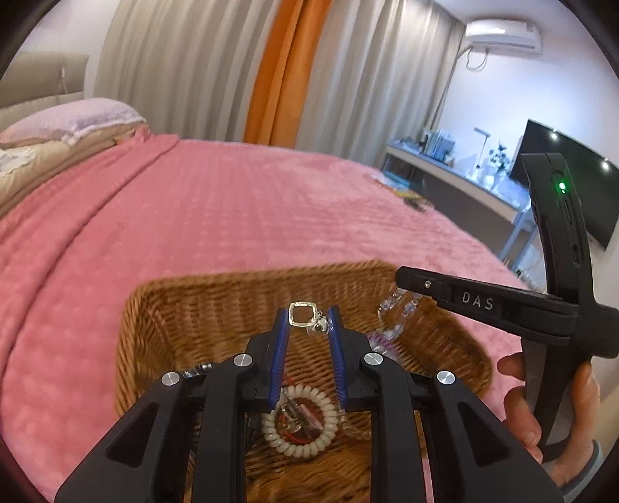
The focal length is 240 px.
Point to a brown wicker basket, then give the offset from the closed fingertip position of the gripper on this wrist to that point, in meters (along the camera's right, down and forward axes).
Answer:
[200,306], offset (-0.092, 0.008, 0.054)

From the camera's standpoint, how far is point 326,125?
176.6cm

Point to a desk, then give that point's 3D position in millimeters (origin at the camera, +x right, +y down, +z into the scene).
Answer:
[456,174], at (974, -541, 1290)

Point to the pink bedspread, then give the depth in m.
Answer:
(231, 216), 0.411 m

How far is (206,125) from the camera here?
147.3cm

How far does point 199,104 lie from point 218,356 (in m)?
1.825

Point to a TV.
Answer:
[597, 199]

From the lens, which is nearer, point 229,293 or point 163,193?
point 229,293

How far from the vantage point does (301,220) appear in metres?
0.462

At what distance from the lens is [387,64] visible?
1518mm

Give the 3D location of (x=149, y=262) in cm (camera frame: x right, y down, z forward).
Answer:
(-20.7, 0.9, 25.9)

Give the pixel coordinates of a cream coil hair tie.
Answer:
(298, 421)

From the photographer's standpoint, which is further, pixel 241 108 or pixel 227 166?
pixel 241 108

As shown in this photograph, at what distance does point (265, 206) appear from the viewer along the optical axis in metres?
0.478

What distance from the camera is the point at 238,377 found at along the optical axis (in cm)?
7.0

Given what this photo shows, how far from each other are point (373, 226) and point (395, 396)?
1.634 ft

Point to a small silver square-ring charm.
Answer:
[302, 314]

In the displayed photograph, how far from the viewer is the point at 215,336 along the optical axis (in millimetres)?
195

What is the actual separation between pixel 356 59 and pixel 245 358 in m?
2.215

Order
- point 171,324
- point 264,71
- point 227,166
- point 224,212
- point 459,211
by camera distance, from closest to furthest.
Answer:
point 171,324
point 224,212
point 227,166
point 264,71
point 459,211

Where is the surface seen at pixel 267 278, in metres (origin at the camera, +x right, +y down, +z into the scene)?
(-0.037, 0.020, 0.207)

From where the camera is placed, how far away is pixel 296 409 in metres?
0.139

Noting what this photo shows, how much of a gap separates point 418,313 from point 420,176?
2.274 m
